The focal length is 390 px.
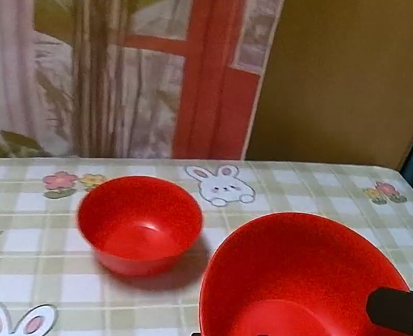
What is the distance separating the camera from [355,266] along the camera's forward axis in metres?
0.197

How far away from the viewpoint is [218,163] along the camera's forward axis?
519 mm

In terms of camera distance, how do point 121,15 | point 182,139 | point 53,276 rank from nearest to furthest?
point 53,276 < point 121,15 < point 182,139

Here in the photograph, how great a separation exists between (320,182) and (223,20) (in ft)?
0.831

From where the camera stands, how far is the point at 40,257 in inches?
13.03

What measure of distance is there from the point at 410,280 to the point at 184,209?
26.7 centimetres

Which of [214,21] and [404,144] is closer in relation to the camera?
[214,21]

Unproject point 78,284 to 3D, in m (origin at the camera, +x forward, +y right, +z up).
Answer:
(0.312, -0.111, -0.096)

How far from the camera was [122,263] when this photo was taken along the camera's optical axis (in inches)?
11.99

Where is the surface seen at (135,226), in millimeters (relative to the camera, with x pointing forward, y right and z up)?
(370, -68, -54)

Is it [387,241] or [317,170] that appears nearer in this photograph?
[387,241]

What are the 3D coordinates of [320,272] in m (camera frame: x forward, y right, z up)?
(0.201, 0.062, -0.055)

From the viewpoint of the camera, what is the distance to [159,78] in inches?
18.46

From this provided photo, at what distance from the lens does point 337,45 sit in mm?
477

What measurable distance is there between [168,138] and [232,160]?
91 mm

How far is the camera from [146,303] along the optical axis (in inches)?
12.17

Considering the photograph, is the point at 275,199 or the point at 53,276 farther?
the point at 275,199

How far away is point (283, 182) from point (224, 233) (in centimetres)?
14.5

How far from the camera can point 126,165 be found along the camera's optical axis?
1.574 feet

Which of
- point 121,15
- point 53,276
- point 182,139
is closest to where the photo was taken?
point 53,276

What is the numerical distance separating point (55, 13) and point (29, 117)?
0.143 meters

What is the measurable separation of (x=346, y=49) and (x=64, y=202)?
39.3 cm

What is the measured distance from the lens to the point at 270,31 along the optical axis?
1.482 feet
